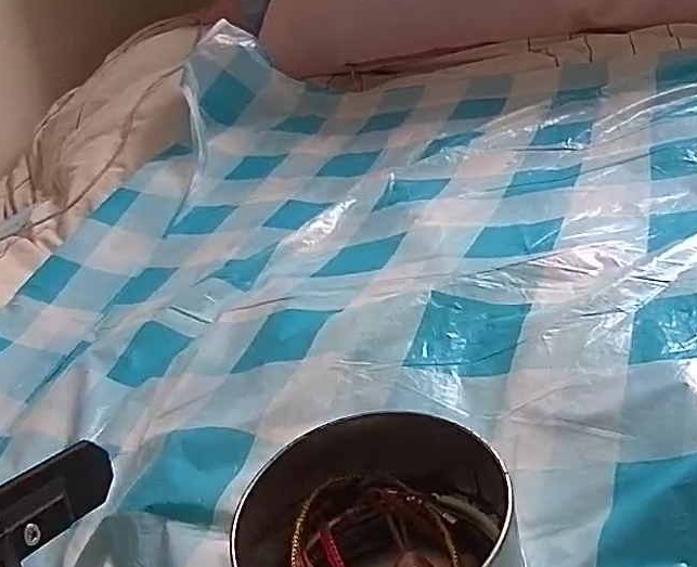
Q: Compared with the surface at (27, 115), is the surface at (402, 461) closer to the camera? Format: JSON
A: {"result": true}
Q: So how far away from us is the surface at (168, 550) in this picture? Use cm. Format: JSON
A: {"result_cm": 27.2}
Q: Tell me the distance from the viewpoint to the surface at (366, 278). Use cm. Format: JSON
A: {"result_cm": 43.4}
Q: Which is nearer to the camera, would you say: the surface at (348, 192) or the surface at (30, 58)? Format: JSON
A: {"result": "surface at (348, 192)"}
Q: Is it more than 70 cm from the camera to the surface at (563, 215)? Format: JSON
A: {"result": false}
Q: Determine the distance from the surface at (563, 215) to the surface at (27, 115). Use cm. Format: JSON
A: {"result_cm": 86.5}
